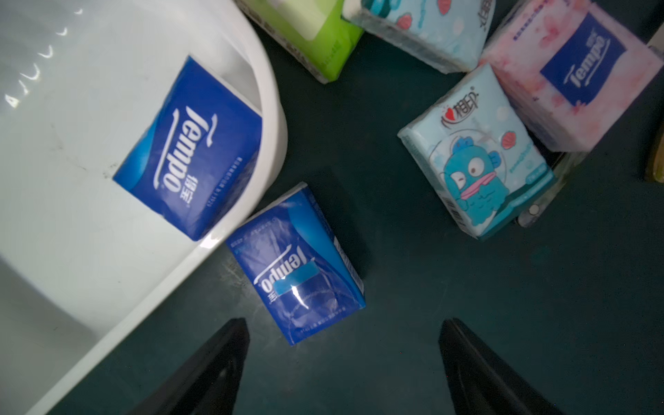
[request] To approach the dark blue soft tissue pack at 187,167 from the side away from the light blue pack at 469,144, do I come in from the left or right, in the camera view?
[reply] left
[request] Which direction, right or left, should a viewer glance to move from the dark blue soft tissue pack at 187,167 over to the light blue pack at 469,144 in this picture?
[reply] right
